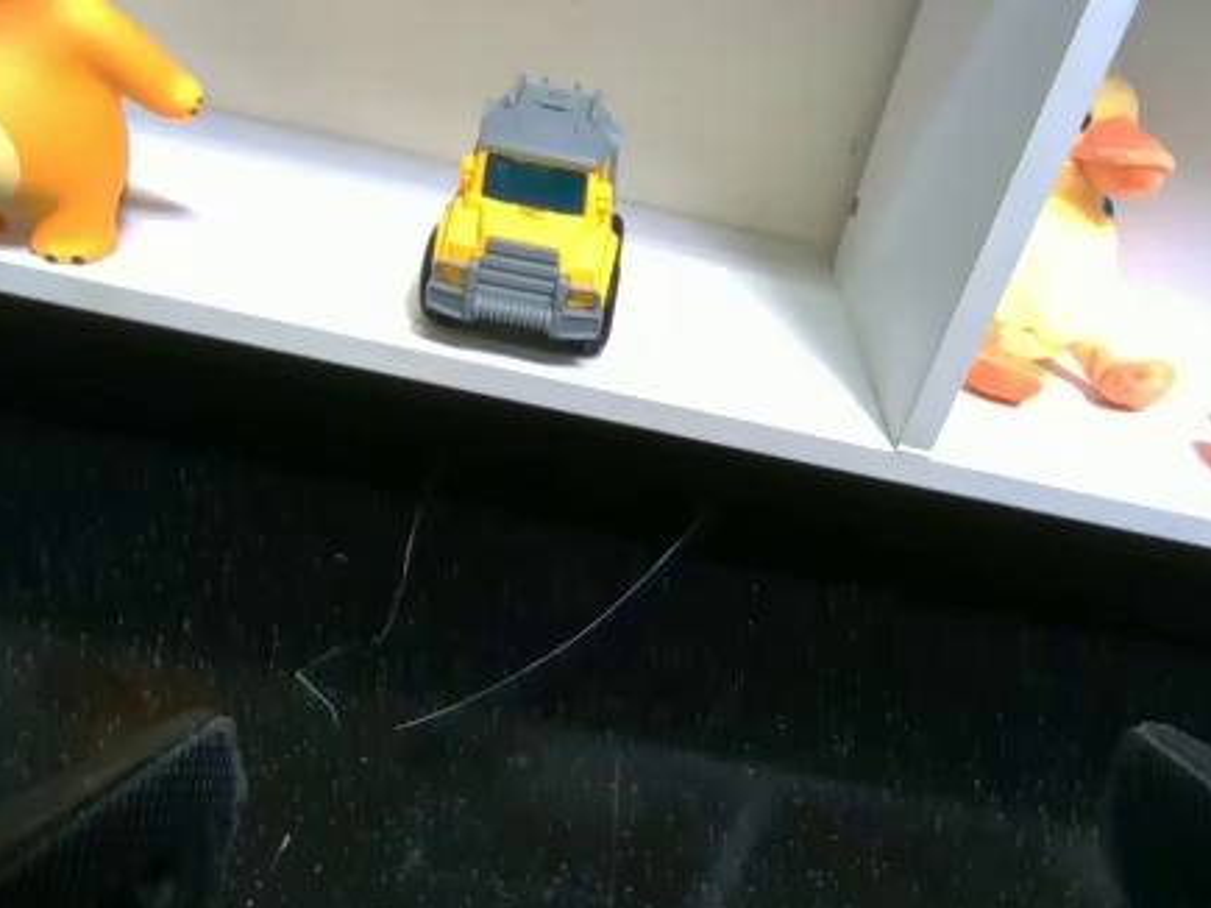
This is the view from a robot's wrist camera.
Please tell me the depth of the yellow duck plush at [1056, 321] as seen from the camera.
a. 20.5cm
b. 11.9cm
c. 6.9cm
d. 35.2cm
d. 35.2cm
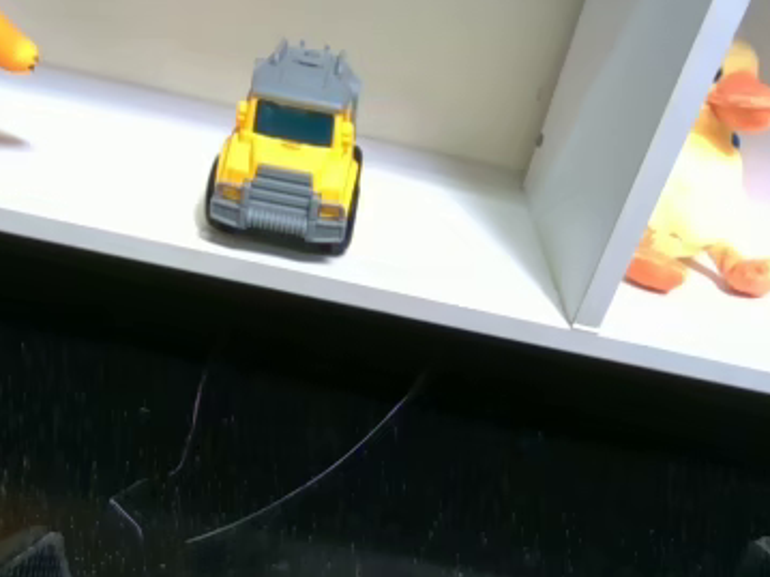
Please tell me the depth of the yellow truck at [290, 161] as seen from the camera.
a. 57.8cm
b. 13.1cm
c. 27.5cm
c. 27.5cm
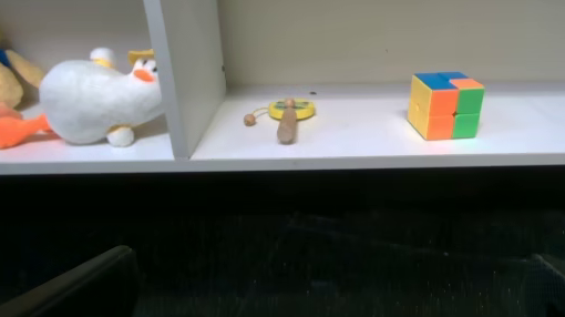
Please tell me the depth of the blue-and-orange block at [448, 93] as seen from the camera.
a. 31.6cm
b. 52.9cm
a. 31.6cm
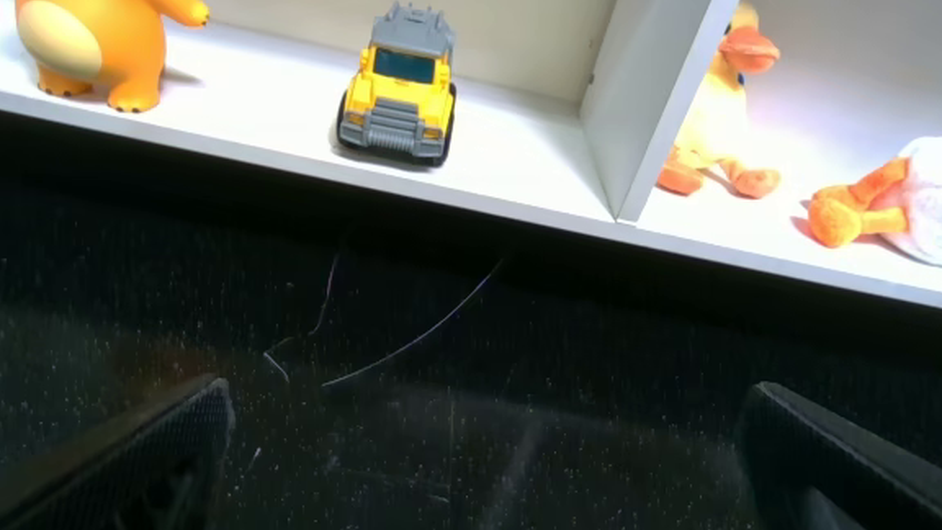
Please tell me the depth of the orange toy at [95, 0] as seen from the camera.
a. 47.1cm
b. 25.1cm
b. 25.1cm
